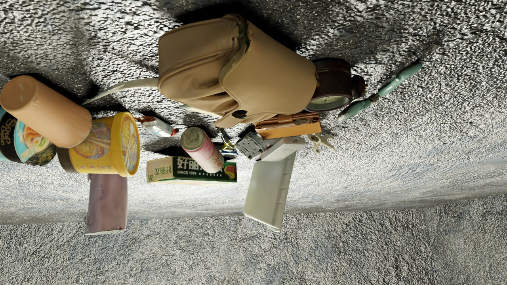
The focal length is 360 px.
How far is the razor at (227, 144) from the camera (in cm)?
84.0
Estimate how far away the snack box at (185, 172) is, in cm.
99.7
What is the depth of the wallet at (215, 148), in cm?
94.4
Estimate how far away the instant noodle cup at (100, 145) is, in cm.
66.1
